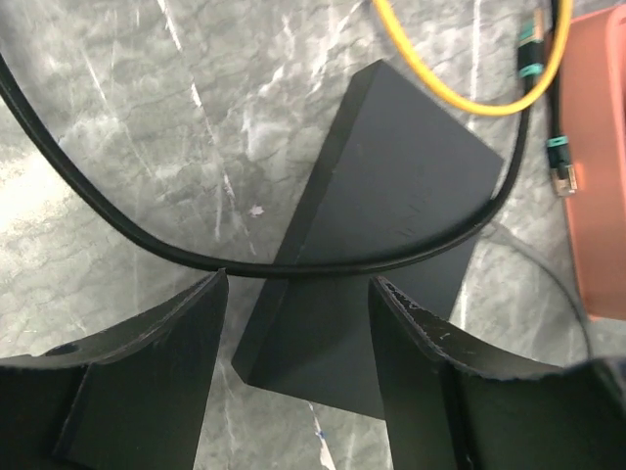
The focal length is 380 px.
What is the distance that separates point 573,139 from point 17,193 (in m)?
0.329

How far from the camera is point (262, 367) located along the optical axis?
161mm

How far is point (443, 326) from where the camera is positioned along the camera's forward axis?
0.094 m

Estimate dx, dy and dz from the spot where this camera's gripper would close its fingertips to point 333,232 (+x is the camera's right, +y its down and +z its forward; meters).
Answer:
(0.015, -0.020, 0.023)

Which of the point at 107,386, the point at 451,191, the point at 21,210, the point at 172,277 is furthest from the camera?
the point at 451,191

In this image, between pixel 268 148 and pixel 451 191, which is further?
pixel 451 191

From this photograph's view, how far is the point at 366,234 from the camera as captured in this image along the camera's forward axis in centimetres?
18.0

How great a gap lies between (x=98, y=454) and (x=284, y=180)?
0.457 ft

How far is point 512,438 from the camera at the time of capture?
49mm

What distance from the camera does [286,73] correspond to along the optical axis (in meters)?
0.184

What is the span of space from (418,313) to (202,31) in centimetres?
14.8

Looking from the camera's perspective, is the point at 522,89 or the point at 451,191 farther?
the point at 522,89

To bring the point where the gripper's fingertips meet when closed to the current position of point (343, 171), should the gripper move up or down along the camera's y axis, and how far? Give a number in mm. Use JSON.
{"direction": "up", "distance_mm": 47}

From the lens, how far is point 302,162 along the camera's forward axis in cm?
19.1

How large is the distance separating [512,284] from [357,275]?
15.0 centimetres

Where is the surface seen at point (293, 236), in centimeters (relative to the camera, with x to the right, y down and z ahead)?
(-0.8, 0.0, 17.8)

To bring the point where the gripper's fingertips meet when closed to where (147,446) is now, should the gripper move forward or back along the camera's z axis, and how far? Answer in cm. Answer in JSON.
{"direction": "back", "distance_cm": 6.8}

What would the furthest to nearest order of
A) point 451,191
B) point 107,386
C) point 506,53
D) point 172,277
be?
1. point 506,53
2. point 451,191
3. point 172,277
4. point 107,386

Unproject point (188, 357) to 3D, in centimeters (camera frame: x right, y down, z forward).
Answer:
(-3.4, 3.3, 10.5)

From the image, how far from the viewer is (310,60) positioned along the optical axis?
7.46 inches

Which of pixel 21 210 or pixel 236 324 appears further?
pixel 236 324

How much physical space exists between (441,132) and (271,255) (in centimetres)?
10.8

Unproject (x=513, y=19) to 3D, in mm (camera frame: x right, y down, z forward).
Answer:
(135, -146, 254)

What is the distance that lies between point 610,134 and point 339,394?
0.806 ft

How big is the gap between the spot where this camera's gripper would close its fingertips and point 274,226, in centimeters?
4.5

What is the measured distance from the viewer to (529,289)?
0.278 meters

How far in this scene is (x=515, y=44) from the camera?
0.843 feet
